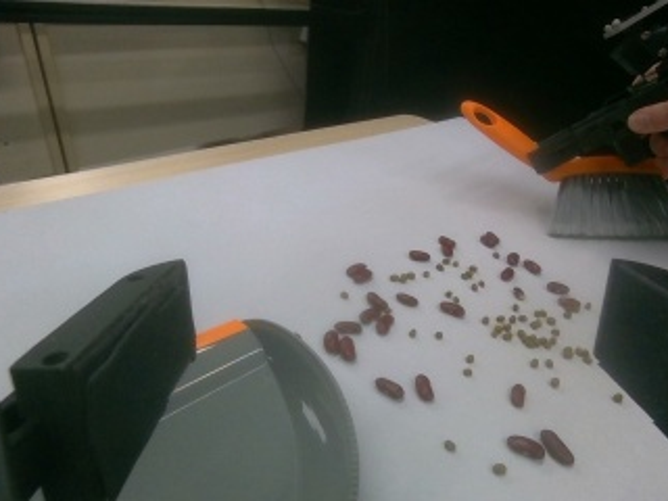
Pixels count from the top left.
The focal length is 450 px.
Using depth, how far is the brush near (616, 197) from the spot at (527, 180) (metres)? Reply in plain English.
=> 0.115 m
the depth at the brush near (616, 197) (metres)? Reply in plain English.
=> About 0.400 m.
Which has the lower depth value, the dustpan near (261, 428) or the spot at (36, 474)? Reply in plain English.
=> The spot at (36, 474) is closest.
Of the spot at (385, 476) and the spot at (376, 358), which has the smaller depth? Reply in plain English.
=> The spot at (385, 476) is closer.
